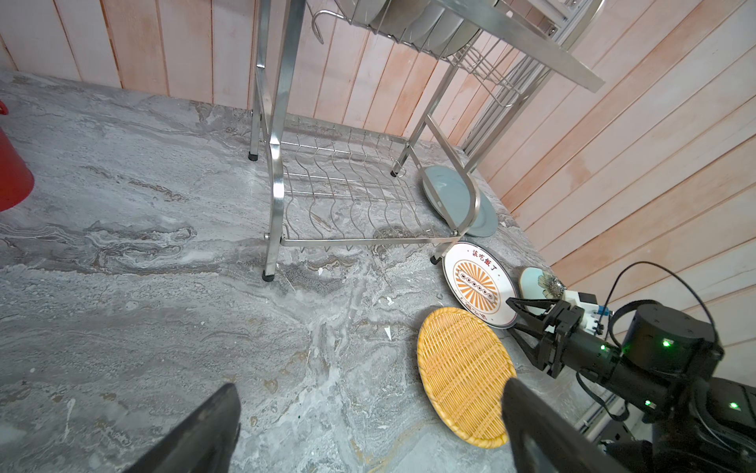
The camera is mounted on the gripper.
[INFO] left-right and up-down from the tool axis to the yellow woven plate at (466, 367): Right: 15.0 cm and down: 25.1 cm.
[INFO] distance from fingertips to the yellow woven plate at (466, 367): 36.5 cm.
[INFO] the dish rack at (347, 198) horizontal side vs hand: Left.
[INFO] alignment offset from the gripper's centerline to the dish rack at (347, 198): Left: 3.8 cm and down: 7.0 cm.
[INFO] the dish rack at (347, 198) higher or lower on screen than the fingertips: Higher.
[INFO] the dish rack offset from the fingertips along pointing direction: 43.9 cm.
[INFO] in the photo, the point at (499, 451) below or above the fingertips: Below.
